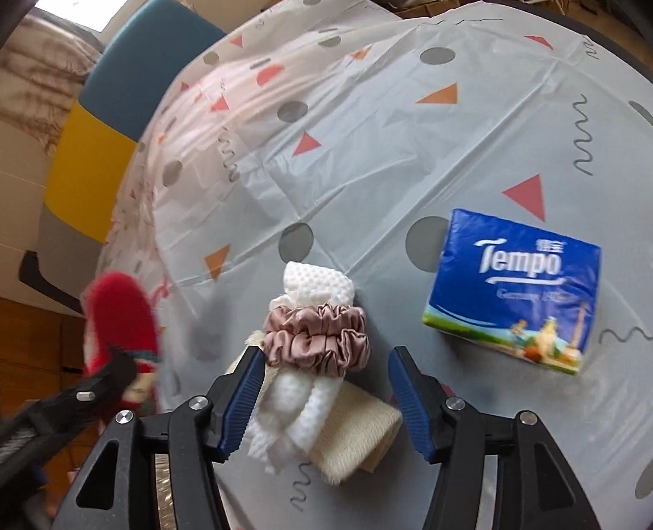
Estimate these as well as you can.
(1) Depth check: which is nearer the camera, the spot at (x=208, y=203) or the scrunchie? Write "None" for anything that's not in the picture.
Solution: the scrunchie
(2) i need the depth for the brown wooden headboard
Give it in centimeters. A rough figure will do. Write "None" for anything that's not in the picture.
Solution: None
